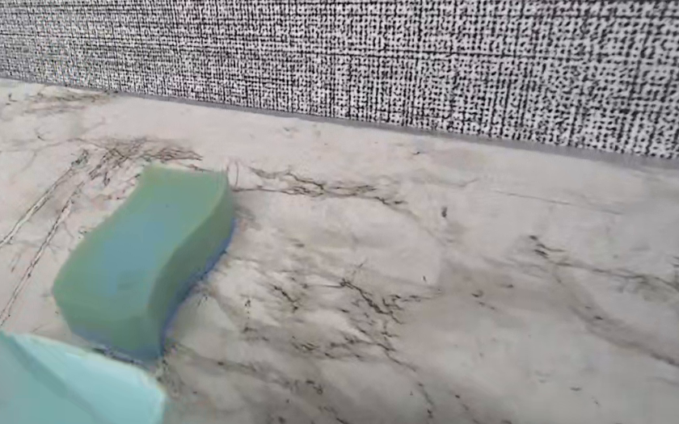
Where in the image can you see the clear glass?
Not in the image.
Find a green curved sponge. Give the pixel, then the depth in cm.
(x=149, y=255), 26 cm
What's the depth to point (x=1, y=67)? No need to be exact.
~59 cm.
